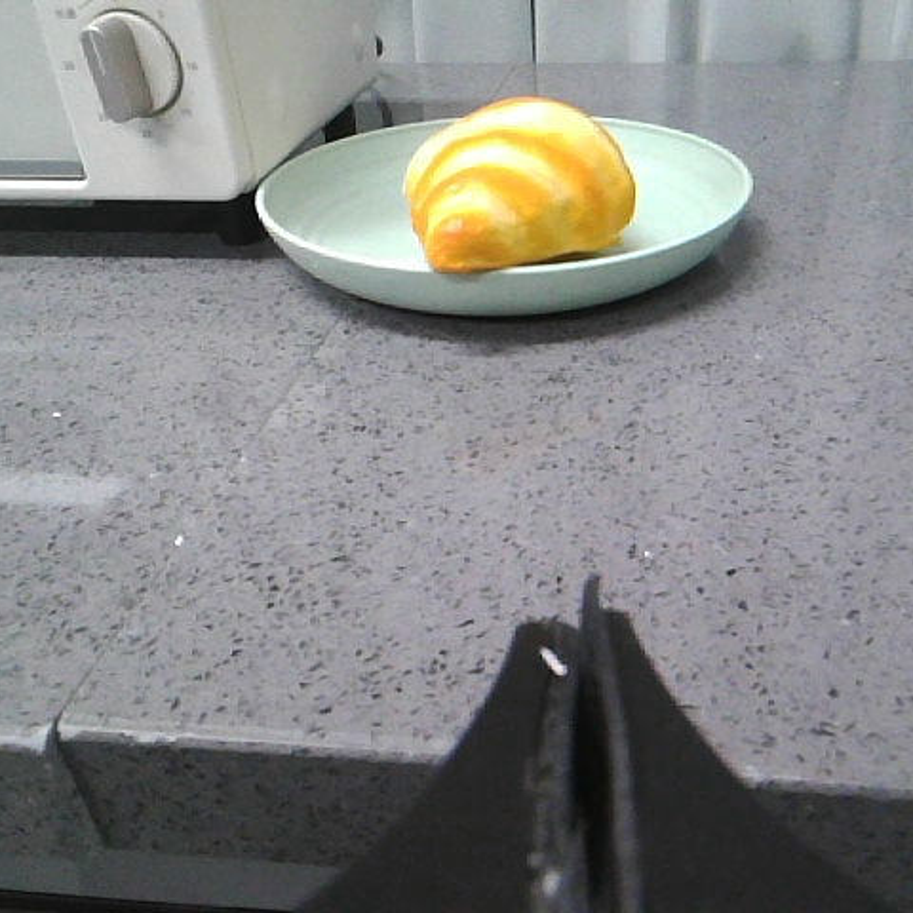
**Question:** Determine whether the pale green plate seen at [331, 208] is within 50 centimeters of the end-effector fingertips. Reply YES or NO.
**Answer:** YES

